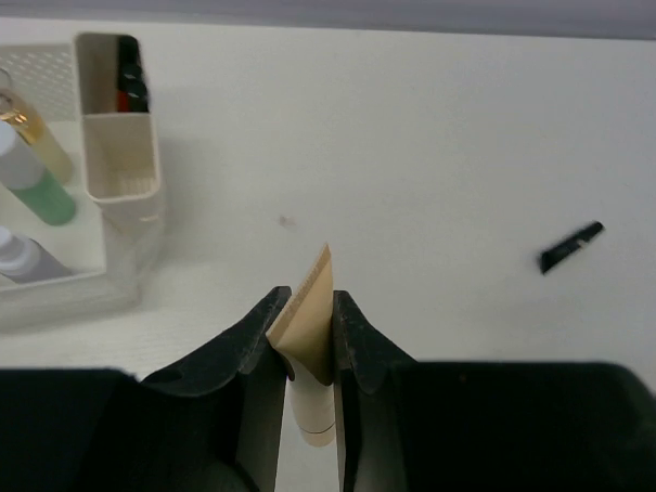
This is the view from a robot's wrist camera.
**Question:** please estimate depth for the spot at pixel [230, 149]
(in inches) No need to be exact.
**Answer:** 18 inches

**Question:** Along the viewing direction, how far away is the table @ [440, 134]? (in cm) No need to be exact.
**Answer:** 50 centimetres

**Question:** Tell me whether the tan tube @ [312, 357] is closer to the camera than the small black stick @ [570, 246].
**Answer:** Yes

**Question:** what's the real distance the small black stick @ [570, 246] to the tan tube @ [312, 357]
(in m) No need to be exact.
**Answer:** 0.44 metres

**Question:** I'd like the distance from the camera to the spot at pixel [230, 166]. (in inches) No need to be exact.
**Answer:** 17 inches

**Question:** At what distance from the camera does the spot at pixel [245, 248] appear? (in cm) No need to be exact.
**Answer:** 41 centimetres

